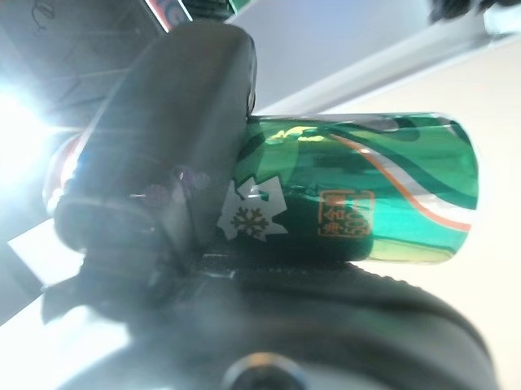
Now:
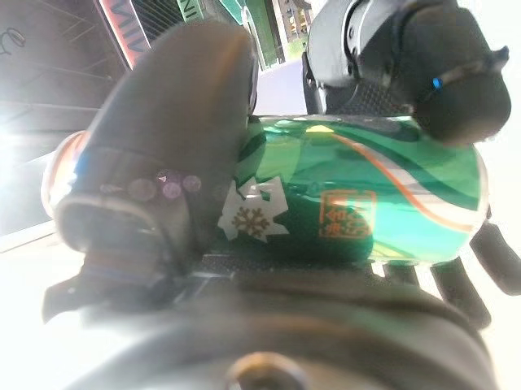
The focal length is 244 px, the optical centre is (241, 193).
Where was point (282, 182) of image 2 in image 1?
moved
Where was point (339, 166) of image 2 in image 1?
moved
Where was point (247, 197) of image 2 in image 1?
moved
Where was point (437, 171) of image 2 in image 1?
moved
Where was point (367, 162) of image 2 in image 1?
moved
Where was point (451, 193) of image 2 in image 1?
moved
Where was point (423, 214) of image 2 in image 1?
moved
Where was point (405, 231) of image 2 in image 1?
moved
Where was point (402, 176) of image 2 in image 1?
moved
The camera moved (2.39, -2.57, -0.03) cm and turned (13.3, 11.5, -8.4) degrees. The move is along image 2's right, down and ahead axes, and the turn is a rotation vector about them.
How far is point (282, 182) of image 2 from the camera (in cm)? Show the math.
Same point in image 1: it moved, so can't triangulate
Depth by eye ≈ 6.9 cm
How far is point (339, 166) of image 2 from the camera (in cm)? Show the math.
Same point in image 1: it moved, so can't triangulate
Depth by eye ≈ 7.1 cm
